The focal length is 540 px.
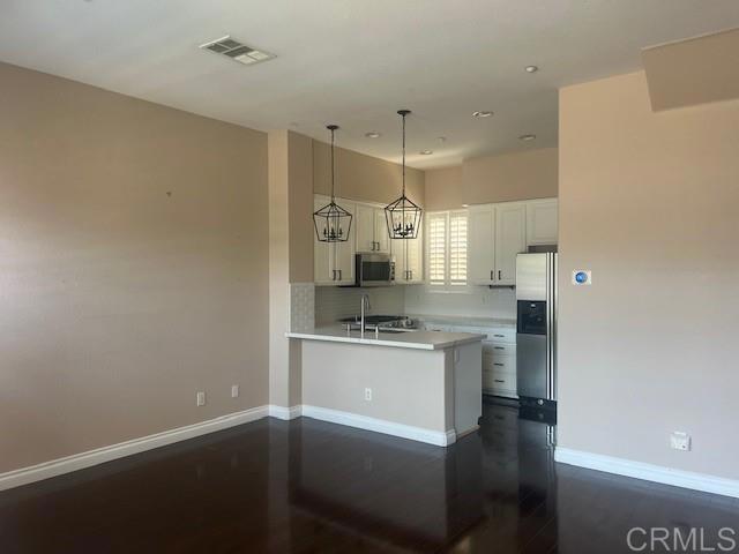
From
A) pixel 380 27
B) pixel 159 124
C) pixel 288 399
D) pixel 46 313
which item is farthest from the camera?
pixel 288 399

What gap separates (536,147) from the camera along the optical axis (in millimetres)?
6266

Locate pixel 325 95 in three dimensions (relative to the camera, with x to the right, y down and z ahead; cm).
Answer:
(-37, -149, 445)

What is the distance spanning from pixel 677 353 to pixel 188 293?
399cm

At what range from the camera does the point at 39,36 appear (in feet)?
11.0

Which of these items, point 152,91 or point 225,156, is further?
point 225,156

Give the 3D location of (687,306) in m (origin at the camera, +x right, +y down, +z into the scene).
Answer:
(2.23, 0.21, 3.79)

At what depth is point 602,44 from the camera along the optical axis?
3436 mm

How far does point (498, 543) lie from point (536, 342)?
2984 millimetres

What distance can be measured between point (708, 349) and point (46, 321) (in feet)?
15.4

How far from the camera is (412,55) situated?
11.9ft

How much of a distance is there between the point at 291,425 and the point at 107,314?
2021mm

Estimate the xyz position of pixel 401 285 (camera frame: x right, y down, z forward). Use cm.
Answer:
(45, 12, 775)

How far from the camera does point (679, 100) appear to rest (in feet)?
12.4

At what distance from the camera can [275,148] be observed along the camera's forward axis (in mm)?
5629

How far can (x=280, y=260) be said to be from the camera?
559cm

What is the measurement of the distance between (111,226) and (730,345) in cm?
464

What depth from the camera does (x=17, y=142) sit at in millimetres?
3818

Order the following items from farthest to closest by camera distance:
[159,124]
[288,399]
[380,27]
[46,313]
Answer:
[288,399] > [159,124] > [46,313] > [380,27]

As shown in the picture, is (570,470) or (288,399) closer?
(570,470)

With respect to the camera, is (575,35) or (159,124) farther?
(159,124)

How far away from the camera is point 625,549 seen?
2.91m

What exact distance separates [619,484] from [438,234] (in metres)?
4.26
